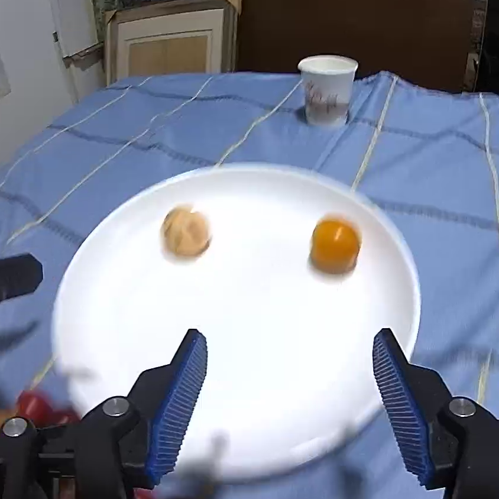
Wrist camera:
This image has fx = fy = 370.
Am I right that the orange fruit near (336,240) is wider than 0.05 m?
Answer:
No.
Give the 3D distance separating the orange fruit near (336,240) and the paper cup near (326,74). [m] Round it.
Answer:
0.25 m.
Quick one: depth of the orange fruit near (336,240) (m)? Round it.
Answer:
0.26 m.
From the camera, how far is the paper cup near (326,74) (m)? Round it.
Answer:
0.40 m.
